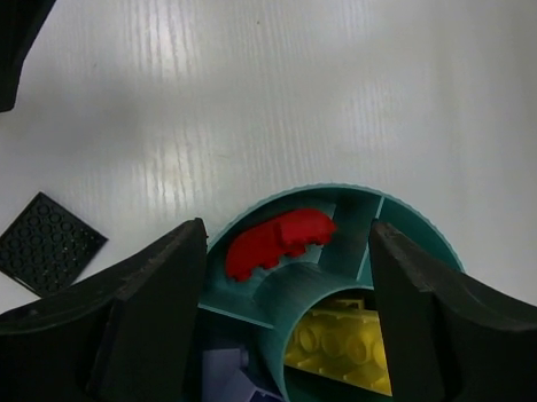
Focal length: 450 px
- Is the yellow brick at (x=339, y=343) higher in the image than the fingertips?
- No
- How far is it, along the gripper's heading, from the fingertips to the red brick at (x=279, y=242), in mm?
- 41 mm
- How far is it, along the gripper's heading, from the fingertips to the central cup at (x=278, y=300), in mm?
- 8 mm
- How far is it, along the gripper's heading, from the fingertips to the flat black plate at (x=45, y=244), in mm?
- 56 mm
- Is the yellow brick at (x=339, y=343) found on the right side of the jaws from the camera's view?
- Yes
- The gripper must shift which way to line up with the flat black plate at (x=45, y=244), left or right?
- Left
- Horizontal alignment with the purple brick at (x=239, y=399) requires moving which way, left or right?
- Left
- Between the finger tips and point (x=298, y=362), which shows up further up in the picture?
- The finger tips
